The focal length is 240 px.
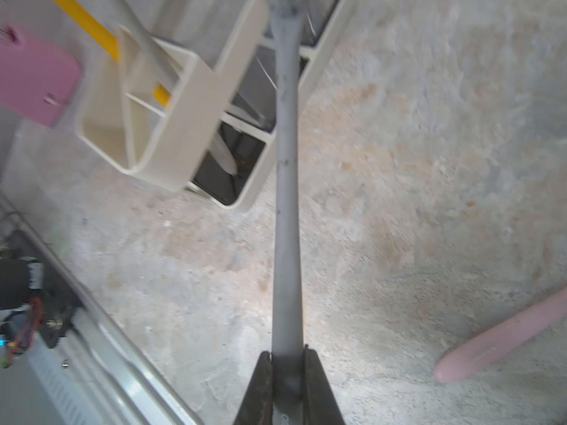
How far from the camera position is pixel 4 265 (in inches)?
12.46

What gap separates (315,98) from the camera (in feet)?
0.76

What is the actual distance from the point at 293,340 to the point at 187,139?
123mm

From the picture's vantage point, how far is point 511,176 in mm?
164

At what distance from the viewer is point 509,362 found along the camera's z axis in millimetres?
147

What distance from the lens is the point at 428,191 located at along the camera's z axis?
181 millimetres

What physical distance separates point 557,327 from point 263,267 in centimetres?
20.6

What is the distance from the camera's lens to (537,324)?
0.461ft

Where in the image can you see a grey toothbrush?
(287, 221)

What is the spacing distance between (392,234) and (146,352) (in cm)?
28.3

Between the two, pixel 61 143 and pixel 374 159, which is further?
pixel 61 143

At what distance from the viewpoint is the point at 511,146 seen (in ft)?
0.55

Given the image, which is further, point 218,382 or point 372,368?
point 218,382

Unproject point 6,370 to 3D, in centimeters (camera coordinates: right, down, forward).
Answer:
(-42.2, 22.5, 35.5)

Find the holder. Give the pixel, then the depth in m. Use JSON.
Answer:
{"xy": [185, 122], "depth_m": 0.142}

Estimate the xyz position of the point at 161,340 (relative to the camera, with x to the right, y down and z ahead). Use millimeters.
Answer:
(-134, 132, 257)

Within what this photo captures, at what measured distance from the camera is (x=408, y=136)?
0.19 meters

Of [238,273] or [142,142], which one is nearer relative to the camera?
[142,142]

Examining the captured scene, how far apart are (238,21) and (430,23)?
0.16m
